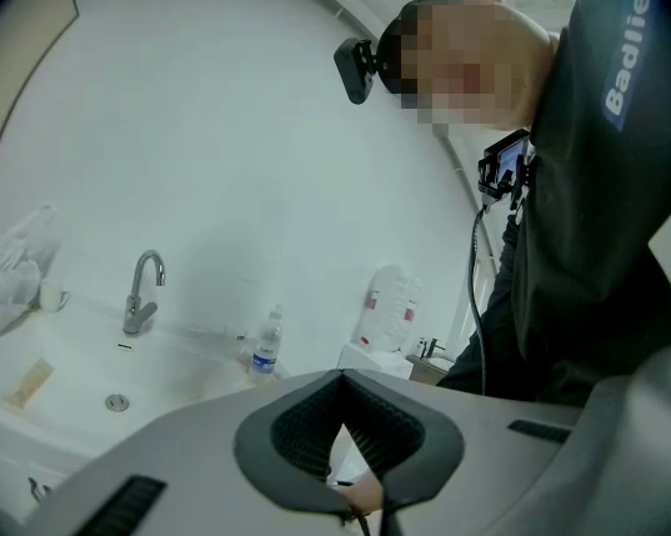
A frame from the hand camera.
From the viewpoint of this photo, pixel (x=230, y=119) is 56.1 cm away.
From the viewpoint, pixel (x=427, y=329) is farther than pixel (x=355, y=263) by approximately 62.7 cm.
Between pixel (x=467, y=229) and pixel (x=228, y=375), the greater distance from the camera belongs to pixel (x=467, y=229).
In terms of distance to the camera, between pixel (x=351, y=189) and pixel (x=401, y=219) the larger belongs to pixel (x=401, y=219).
